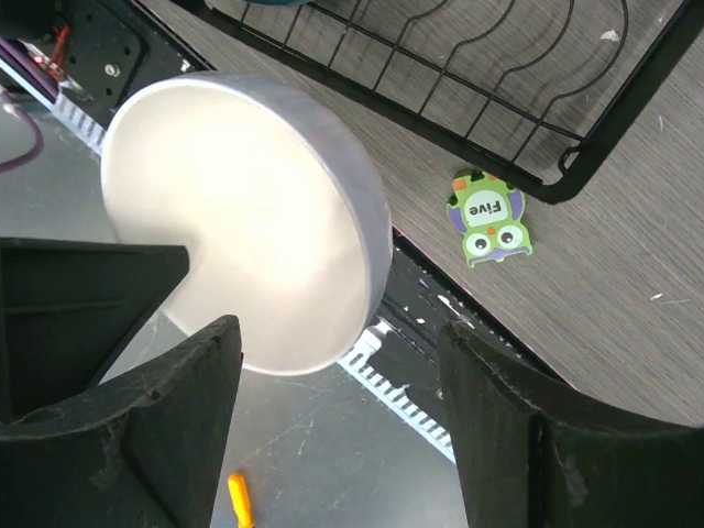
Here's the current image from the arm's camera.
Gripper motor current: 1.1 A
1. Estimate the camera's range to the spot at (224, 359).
Roughly 0.127 metres.
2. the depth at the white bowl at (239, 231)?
About 0.218 metres.
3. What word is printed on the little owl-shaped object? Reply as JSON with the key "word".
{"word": "Five"}
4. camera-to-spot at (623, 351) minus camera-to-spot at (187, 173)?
Just about 0.173 metres.
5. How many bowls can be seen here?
Just one
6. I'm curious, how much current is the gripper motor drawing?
1.1 A
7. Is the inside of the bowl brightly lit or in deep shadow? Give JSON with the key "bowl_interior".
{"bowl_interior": "brightly lit"}
